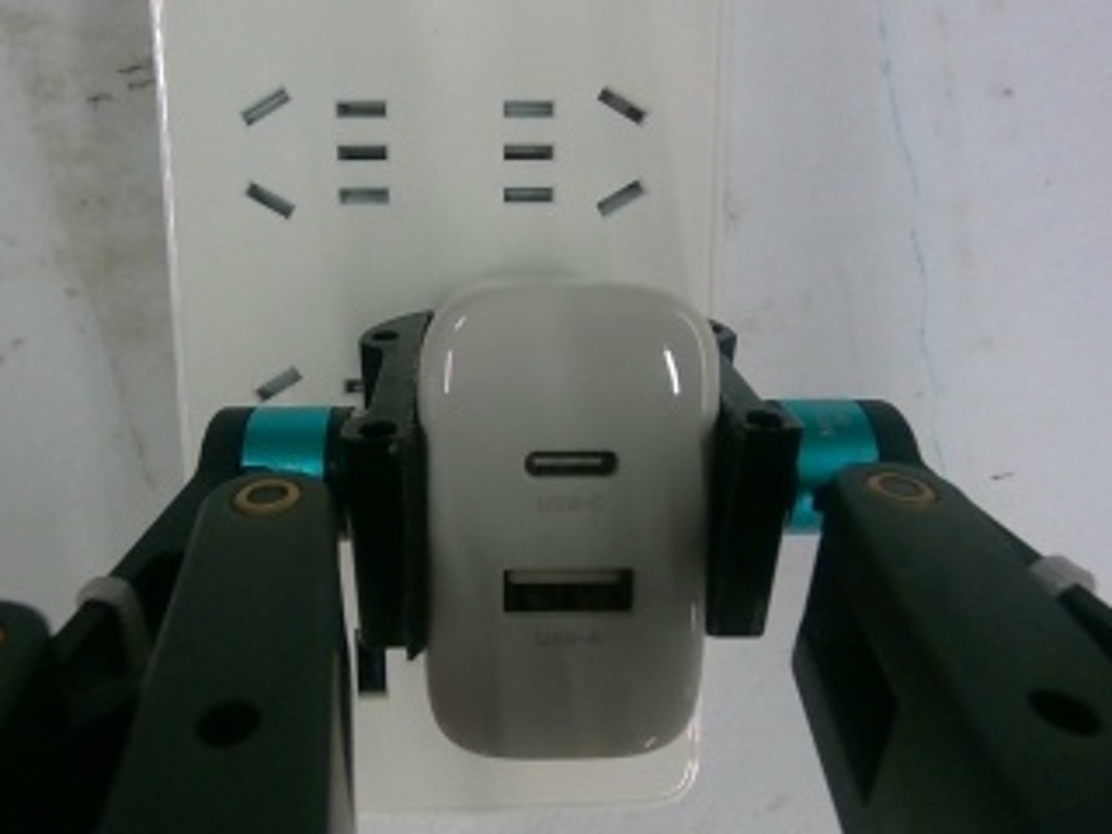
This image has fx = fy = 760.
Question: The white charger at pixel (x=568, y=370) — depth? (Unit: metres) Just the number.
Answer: 0.088

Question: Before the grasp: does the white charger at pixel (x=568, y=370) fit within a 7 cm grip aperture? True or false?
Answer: True.

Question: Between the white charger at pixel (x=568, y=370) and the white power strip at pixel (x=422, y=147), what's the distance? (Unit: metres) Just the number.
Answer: 0.045

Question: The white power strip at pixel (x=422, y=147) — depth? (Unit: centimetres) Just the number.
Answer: 11.1

